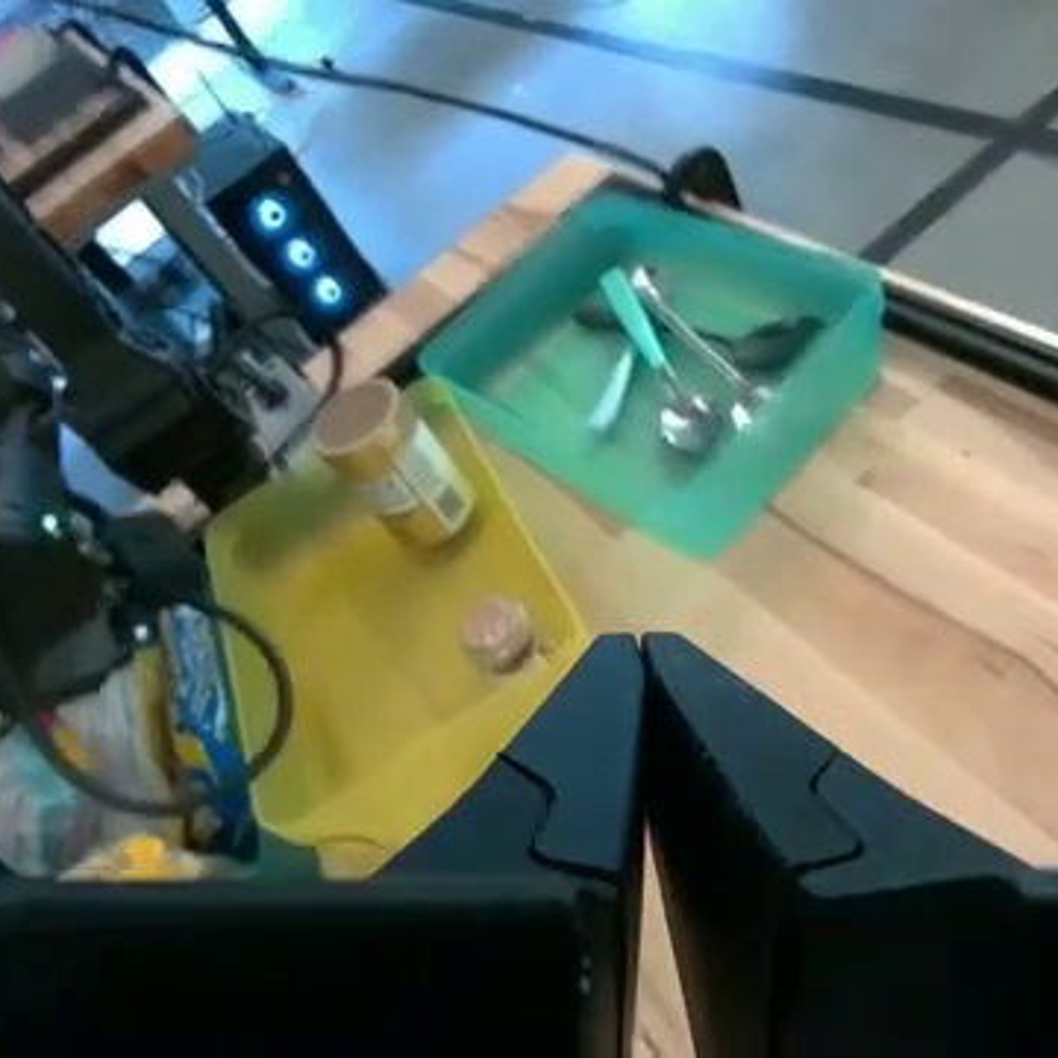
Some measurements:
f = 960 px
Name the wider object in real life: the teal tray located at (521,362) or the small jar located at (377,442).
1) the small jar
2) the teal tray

2) the teal tray

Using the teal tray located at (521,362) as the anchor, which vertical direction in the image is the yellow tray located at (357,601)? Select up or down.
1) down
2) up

1) down

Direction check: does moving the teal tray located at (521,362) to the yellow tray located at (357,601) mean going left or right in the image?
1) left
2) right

1) left

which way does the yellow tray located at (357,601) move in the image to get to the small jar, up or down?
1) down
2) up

2) up

